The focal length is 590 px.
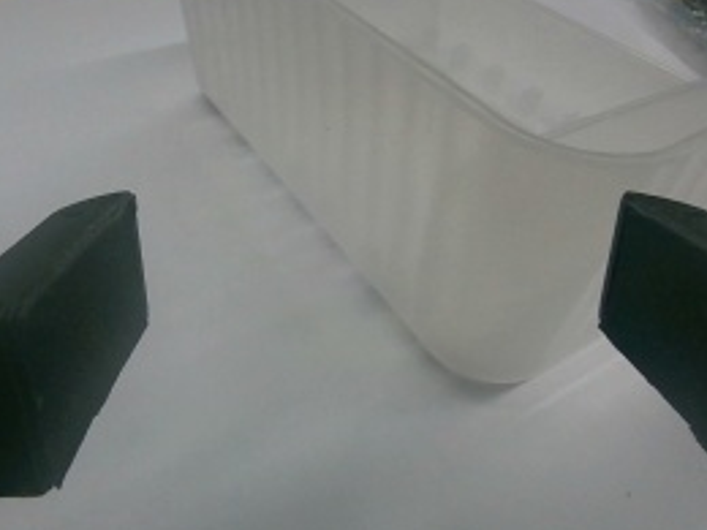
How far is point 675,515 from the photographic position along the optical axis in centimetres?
15.7

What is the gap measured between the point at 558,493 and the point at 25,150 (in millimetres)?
244

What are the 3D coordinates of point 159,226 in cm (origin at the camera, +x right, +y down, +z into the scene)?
(-7.4, -1.5, 22.3)

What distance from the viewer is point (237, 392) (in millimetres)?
175

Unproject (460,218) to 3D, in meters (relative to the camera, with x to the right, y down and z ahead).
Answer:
(0.025, -0.011, 0.139)

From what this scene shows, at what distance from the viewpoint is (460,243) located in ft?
0.471

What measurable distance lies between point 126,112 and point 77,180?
54mm

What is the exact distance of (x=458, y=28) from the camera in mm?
298

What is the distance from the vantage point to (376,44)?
0.455ft

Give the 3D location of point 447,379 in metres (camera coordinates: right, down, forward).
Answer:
(0.028, 0.035, 0.183)

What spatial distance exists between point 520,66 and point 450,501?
0.202 meters

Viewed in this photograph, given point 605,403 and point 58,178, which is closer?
point 605,403

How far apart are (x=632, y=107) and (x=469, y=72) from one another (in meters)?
0.135

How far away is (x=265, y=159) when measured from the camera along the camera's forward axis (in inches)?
9.57

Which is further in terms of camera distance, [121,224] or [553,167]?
[553,167]

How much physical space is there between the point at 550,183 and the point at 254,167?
0.162 m

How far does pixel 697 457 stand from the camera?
16.9 cm

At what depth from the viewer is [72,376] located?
7.7cm

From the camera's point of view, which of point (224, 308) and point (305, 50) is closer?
point (305, 50)

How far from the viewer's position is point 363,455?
0.164m

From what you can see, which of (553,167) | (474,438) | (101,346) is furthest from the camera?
(474,438)

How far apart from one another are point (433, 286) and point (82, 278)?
103 mm

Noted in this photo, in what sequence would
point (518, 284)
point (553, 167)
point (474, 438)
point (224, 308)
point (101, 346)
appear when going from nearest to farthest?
1. point (101, 346)
2. point (553, 167)
3. point (518, 284)
4. point (474, 438)
5. point (224, 308)
